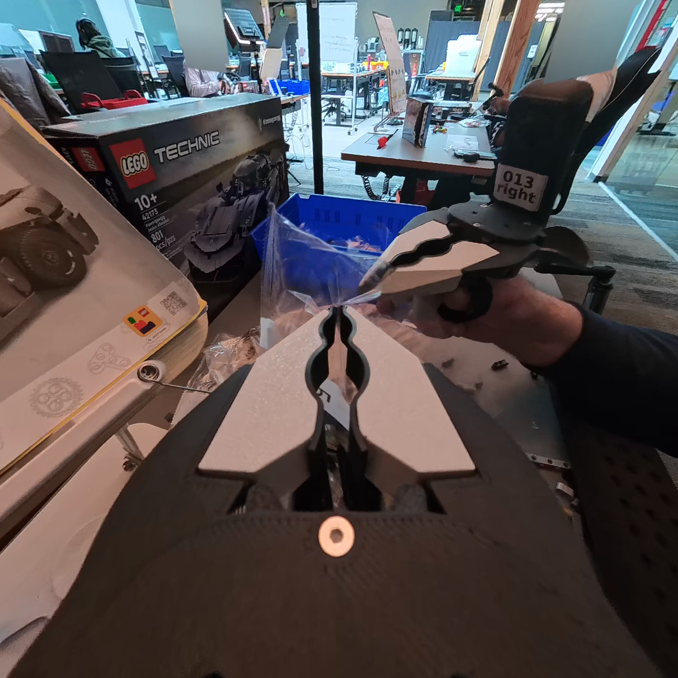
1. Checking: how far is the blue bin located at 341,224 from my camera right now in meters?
approximately 0.63 m
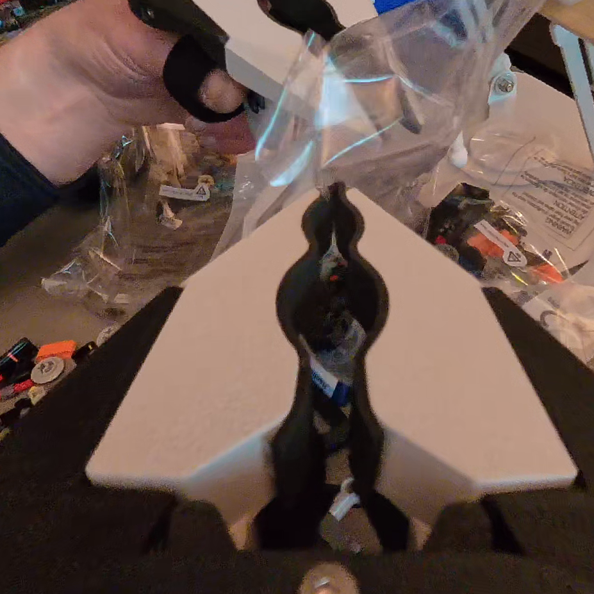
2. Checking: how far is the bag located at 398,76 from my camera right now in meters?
approximately 0.15 m
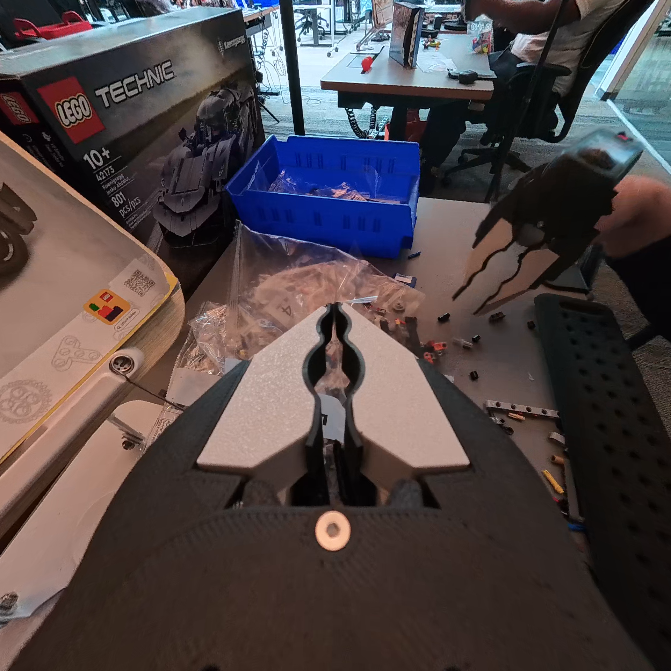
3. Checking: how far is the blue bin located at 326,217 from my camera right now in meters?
approximately 0.43 m
